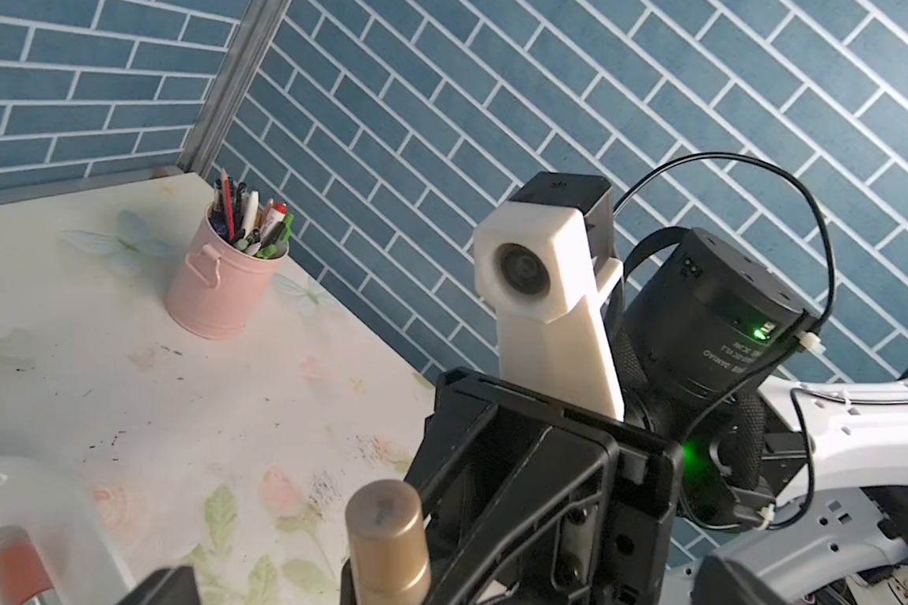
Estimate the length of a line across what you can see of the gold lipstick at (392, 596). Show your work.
Actual size ≈ 1.8 cm
Edges: (356, 602), (427, 592)
Size in the image = √((427 − 356)² + (602 − 592)²) = 72 px
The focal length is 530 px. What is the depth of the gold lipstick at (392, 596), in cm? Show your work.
Distance from the camera = focal length × actual size / size in the image = 530 × 1.8 / 72 = 13.2 cm
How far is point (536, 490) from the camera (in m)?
0.168
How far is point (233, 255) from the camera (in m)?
0.540
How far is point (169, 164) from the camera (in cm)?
80.2
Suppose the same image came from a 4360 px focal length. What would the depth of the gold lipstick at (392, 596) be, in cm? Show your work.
Distance from the camera = focal length × actual size / size in the image = 4360 × 1.8 / 72 = 109.0 cm
